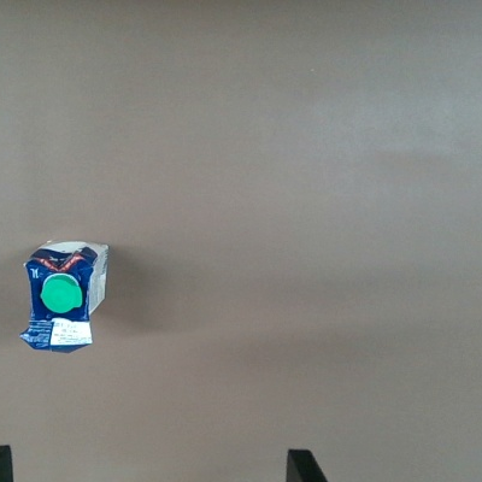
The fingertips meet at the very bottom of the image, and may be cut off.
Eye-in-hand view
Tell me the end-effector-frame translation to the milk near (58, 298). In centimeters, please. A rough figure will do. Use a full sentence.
Getting the fingertips onto the milk near (58, 298) requires moving 10 cm left, 3 cm up and 24 cm forward.
